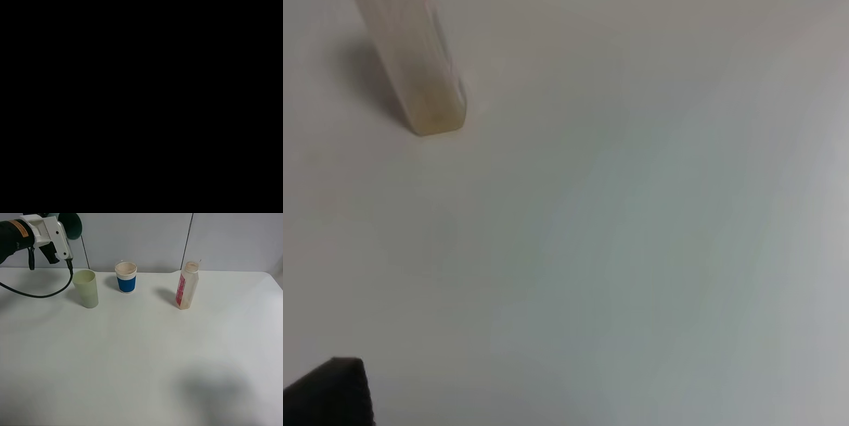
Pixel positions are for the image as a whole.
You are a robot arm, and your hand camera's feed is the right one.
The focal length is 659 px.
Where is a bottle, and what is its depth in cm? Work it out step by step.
Position in the image: (414, 64)
Endpoints: (384, 66), (446, 43)
Apparent size = sqrt((446 - 384)^2 + (66 - 43)^2) = 66 px
Actual size ≈ 4.1 cm
Depth = focal length * actual size / apparent size = 659 * 4.1 / 66 = 40.9 cm
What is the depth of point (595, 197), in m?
0.45
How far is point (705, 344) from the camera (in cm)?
38.8
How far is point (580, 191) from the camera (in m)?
0.45
